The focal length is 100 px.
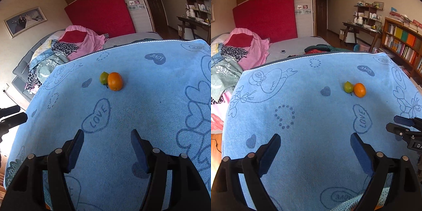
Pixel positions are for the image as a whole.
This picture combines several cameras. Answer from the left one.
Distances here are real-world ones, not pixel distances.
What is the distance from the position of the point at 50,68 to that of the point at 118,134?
99.6 cm

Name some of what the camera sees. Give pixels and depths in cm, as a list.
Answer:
- orange (115, 81): 20.1 cm
- smaller green fruit (104, 77): 22.9 cm

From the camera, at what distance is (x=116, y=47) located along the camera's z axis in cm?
38.9

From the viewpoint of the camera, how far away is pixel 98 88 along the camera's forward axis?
24.8cm

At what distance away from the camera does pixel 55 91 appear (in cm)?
33.0

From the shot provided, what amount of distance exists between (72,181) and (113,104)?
17.1 centimetres

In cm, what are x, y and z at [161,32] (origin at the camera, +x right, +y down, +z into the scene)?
(187.2, -246.0, 229.2)

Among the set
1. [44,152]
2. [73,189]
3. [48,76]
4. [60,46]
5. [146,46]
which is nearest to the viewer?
[73,189]

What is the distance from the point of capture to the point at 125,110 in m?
0.18

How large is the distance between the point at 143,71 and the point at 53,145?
276mm

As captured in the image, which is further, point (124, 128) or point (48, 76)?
point (48, 76)

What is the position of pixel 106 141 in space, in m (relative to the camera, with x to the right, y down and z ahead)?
(0.002, 0.061, 0.159)

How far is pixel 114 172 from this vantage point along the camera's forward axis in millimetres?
124

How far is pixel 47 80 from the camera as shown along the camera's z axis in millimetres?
435

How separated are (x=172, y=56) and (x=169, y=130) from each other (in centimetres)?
22.0

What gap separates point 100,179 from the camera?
124 millimetres

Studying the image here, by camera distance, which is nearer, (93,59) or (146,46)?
(146,46)

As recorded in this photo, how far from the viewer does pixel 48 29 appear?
1.63 meters
